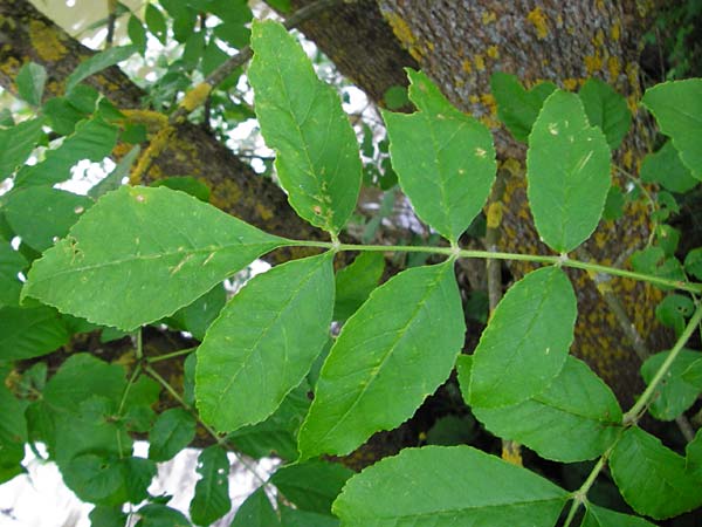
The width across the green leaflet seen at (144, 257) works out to 0.039 metres.
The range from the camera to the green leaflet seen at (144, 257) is 0.325 metres.
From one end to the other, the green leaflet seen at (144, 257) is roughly 0.077 metres.
